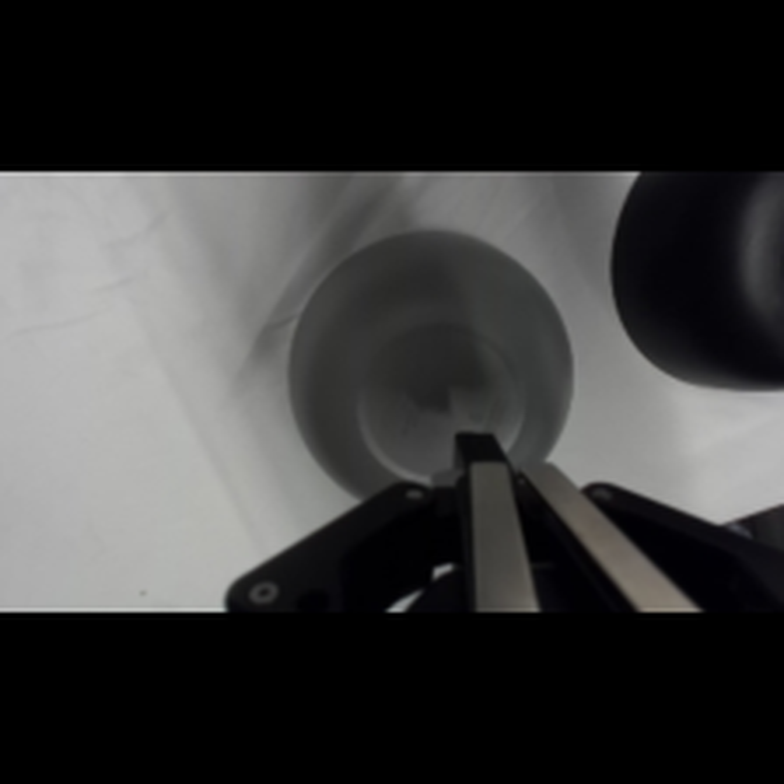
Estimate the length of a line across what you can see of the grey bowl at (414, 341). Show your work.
Actual size ≈ 15.8 cm
Edges: (291, 384), (566, 329)
Size in pixels = √((566 - 291)² + (384 - 329)²) = 280 px
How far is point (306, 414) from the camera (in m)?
0.230
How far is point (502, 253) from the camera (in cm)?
25.0
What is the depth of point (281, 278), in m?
0.253
